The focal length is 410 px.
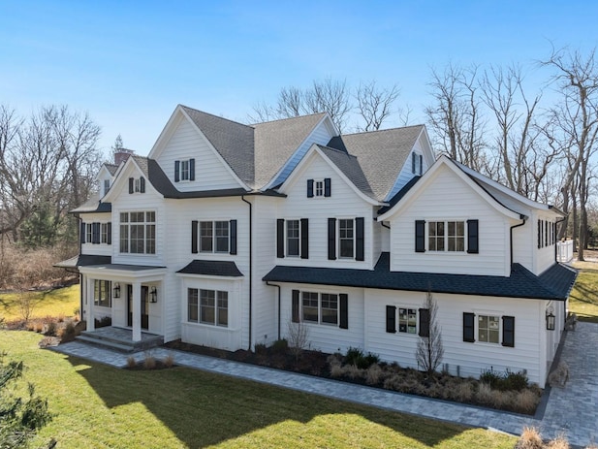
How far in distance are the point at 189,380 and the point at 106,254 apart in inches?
487

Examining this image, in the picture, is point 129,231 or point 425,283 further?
point 129,231

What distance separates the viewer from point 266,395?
12286 mm

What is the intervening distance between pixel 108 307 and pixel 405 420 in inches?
683

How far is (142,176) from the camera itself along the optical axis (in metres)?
18.9

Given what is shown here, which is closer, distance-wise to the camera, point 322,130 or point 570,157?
point 322,130

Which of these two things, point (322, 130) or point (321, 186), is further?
point (322, 130)

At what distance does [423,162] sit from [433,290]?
916 centimetres

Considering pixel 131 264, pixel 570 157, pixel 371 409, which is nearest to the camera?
pixel 371 409

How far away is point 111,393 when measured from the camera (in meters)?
12.4

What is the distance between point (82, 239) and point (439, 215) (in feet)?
67.2

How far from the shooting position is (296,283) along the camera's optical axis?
17079 millimetres

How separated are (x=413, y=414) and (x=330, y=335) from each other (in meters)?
5.92

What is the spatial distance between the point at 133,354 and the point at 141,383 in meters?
4.04

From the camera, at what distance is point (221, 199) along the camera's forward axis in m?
18.1

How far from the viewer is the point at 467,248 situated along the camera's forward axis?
1396 centimetres

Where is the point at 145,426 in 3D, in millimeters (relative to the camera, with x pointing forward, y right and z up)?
(10140, -3765, -4955)

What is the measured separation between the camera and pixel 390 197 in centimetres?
1686

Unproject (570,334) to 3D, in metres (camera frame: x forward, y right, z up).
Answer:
(19.83, 13.10, -5.28)

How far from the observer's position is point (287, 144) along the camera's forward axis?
65.9ft

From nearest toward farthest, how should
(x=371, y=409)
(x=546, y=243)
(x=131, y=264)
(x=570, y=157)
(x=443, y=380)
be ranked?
(x=371, y=409) < (x=443, y=380) < (x=546, y=243) < (x=131, y=264) < (x=570, y=157)

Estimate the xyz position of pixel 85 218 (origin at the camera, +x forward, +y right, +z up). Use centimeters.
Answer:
(2415, -1248, 34)

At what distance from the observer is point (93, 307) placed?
19.9 metres
